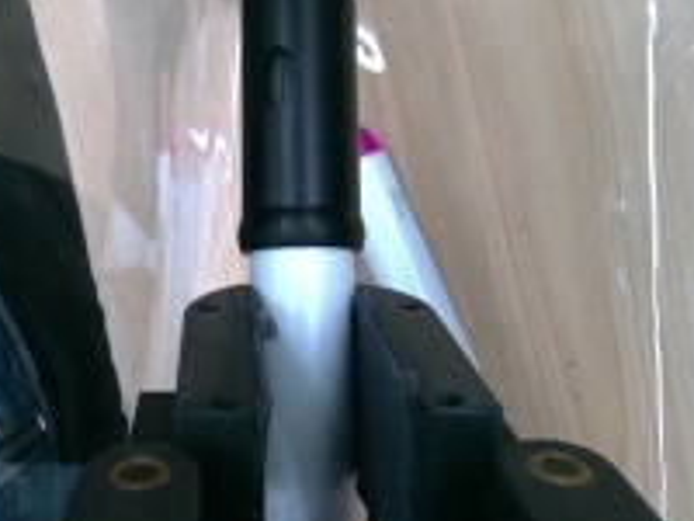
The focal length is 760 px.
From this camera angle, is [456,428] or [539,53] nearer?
[456,428]

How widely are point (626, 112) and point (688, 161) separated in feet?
0.06

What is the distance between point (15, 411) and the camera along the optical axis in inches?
9.77

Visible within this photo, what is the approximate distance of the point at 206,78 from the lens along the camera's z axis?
0.20 m

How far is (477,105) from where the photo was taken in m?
0.20

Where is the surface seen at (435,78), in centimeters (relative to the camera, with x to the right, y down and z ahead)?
(2.2, -4.7, 20.1)

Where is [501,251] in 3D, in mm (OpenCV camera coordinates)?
(38, -2, 201)

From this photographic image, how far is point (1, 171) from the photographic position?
26.7cm

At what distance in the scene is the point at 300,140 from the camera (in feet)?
0.35

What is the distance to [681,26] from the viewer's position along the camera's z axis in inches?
7.85

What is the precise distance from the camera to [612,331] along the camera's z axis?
200 millimetres

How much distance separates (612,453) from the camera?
0.20m

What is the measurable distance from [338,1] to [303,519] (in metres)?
0.07

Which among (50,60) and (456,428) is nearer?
(456,428)

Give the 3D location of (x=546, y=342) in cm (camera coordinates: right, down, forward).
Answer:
(5.0, 2.1, 20.0)

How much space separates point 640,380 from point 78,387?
0.18 m

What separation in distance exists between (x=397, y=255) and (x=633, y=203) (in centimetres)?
6.0

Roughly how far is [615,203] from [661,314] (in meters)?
0.03

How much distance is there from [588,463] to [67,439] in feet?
0.75

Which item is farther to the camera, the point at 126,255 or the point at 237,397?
the point at 126,255

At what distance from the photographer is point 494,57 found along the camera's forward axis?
0.659 feet
